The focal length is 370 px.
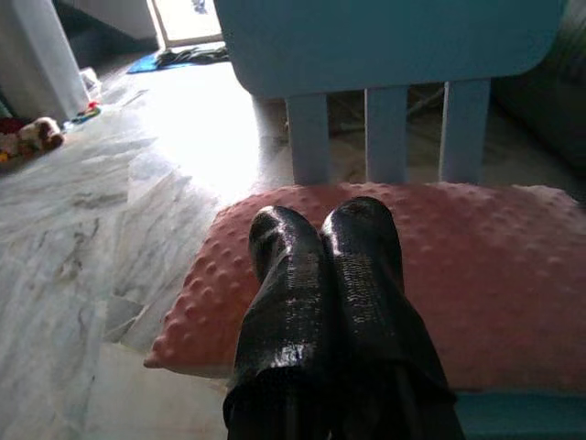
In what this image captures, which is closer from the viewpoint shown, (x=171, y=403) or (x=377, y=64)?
(x=377, y=64)

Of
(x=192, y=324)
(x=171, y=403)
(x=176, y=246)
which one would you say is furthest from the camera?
(x=176, y=246)

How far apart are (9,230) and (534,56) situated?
1.30 m

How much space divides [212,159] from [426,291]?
3.517ft

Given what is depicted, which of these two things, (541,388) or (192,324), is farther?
(192,324)

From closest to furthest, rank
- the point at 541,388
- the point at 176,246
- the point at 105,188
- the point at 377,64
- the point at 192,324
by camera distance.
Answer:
the point at 541,388 < the point at 192,324 < the point at 377,64 < the point at 176,246 < the point at 105,188

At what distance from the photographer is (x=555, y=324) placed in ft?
0.89

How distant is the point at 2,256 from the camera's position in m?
0.99

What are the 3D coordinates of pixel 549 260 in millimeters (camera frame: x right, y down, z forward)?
(208, 30, 305)

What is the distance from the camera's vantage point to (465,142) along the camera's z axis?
1.448 feet

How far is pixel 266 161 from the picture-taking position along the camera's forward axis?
1.22m

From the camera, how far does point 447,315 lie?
285mm

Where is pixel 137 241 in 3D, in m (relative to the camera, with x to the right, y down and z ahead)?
(-0.419, 0.047, 0.983)

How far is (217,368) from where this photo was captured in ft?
1.00

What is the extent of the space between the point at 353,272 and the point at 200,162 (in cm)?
125.7

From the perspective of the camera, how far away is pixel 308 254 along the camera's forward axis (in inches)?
2.90

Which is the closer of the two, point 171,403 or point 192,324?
point 192,324

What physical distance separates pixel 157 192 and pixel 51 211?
32.7 cm

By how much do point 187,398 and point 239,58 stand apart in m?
0.58

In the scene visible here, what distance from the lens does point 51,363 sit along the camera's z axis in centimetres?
75.3

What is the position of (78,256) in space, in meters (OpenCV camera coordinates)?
(-0.567, 0.084, 0.965)

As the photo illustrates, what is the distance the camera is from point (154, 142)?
4.640 ft

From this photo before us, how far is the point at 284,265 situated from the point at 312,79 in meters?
0.38
